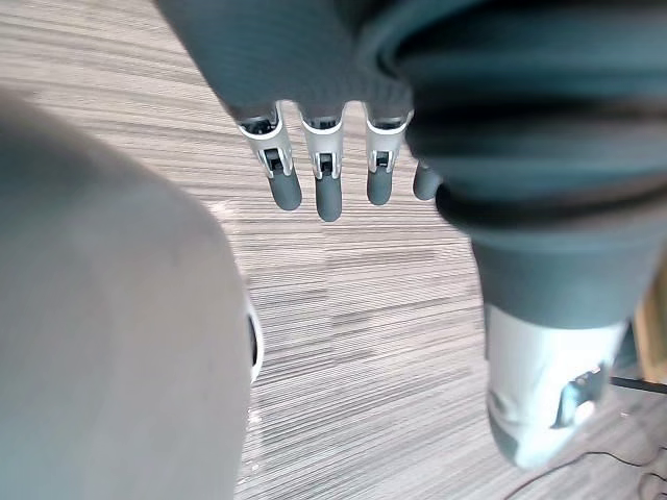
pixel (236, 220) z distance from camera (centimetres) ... 55
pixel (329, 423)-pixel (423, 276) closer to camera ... pixel (329, 423)
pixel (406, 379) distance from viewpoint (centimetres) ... 70
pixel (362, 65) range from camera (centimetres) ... 6
